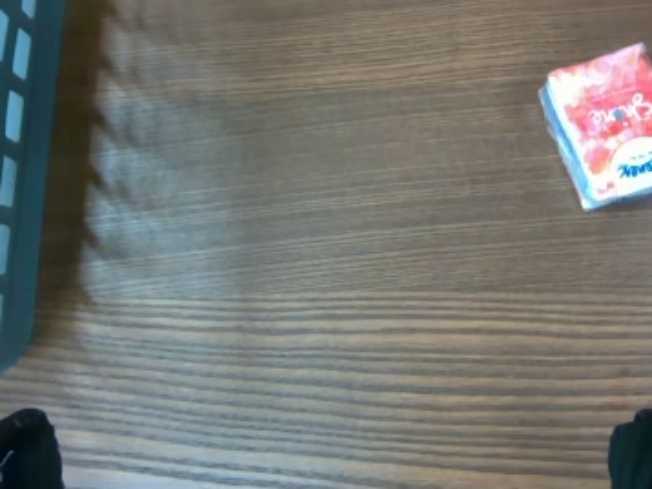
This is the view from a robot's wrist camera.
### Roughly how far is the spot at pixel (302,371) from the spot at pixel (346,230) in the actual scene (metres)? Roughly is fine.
0.08 m

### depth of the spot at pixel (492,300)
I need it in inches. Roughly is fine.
13 in

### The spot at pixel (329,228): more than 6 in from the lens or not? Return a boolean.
true

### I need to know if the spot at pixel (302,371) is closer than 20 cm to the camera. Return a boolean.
false

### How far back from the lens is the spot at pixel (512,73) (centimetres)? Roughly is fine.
33 cm

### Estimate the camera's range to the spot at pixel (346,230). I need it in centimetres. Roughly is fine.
34 cm

